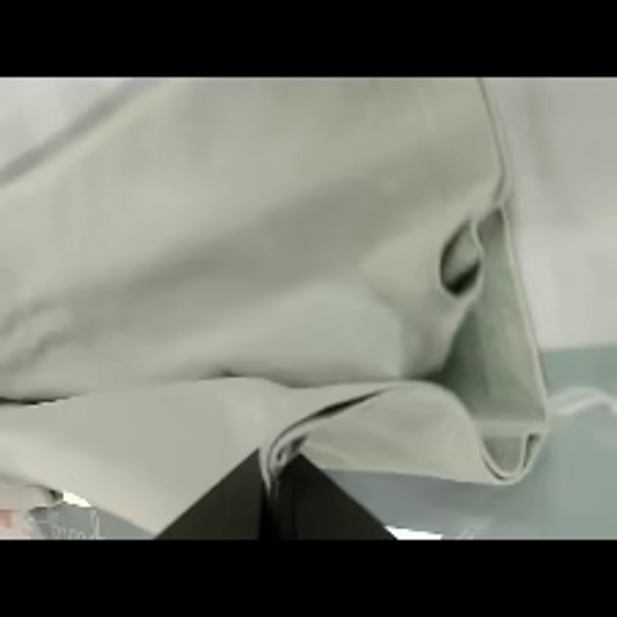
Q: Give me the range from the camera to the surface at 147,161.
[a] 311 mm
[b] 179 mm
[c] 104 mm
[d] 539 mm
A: a
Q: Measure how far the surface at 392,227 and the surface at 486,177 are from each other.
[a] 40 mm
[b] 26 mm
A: a
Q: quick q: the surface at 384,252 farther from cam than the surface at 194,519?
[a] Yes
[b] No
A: a
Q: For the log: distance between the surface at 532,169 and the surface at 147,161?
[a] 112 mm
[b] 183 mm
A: b
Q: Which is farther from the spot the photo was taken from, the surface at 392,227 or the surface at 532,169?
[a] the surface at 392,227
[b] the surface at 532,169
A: a
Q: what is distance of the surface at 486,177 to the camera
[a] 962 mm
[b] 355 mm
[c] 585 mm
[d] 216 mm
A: d
